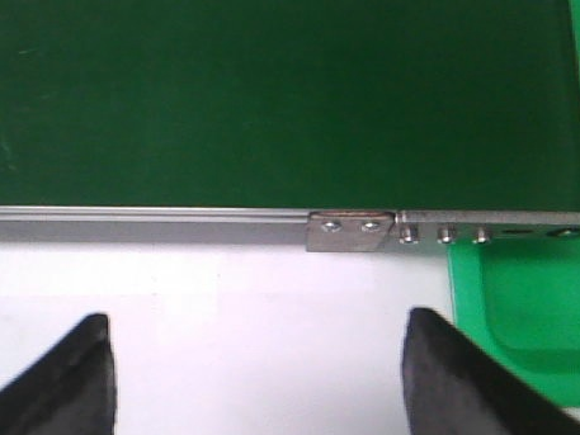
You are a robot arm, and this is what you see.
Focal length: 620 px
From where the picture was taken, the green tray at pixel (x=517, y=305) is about 31 cm away.
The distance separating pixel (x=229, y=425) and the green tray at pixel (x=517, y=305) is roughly 15 cm.
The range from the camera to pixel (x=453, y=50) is 26 cm.
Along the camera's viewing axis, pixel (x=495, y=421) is 8 cm out.
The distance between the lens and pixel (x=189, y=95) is 26 cm.
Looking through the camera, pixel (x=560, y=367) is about 28 cm away.
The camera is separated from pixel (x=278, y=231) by 27 cm.
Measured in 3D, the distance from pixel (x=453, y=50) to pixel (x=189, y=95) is 11 cm.
